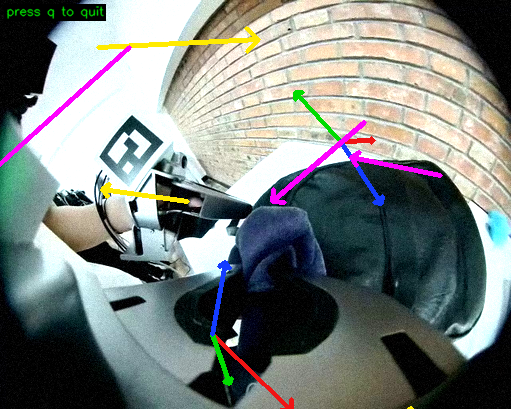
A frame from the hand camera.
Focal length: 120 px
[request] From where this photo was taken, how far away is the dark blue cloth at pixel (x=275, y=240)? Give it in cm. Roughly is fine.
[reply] About 9 cm.
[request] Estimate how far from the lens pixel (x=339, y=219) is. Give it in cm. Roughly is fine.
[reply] About 12 cm.
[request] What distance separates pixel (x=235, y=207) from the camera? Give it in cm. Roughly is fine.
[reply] About 15 cm.
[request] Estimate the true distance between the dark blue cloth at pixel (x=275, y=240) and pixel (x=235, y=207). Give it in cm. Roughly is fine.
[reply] About 8 cm.
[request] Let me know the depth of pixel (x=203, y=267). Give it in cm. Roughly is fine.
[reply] About 25 cm.
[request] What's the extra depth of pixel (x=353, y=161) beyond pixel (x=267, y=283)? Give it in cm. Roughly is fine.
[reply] About 8 cm.
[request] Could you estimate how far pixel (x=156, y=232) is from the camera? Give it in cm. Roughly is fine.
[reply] About 11 cm.
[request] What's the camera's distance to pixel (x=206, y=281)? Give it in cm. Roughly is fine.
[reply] About 7 cm.
